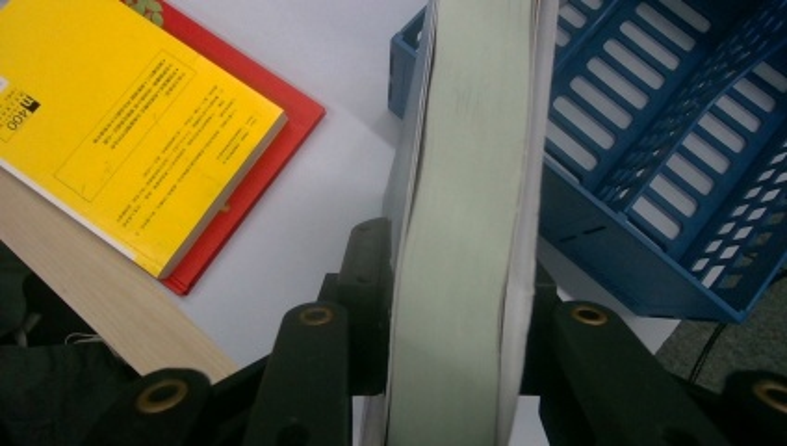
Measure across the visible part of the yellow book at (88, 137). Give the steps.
Actual size: about 14.4 cm
Opposite edges: (46, 197), (164, 32)
Apparent size = sqrt((164 - 46)^2 + (197 - 32)^2) = 203 px
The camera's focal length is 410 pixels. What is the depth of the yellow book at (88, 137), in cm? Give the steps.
Distance = focal length * actual size / apparent size = 410 * 14.4 / 203 = 29.1 cm
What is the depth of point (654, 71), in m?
0.332
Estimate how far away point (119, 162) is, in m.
0.284
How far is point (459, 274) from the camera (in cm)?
6.9
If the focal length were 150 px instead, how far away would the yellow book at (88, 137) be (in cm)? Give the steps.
Distance = focal length * actual size / apparent size = 150 * 14.4 / 203 = 10.6 cm
